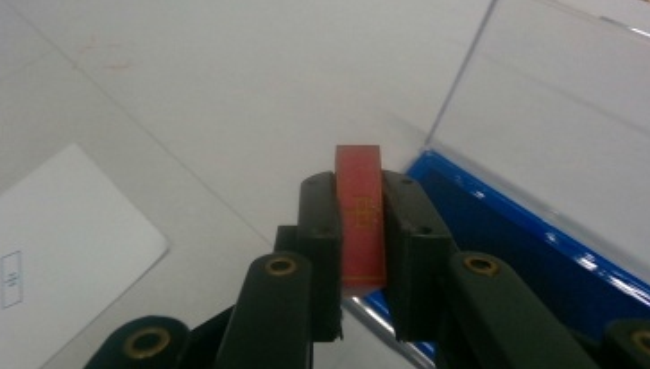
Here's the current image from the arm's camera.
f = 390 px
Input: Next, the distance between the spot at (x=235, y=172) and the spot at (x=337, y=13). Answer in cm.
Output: 15.0 cm
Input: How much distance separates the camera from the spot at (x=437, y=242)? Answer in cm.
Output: 7.5 cm
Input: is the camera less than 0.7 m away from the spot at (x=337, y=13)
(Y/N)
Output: Y
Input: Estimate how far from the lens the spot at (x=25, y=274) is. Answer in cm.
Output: 20.1 cm
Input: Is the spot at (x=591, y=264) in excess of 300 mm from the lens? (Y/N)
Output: N
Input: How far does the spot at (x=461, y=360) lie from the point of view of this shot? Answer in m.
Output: 0.066 m
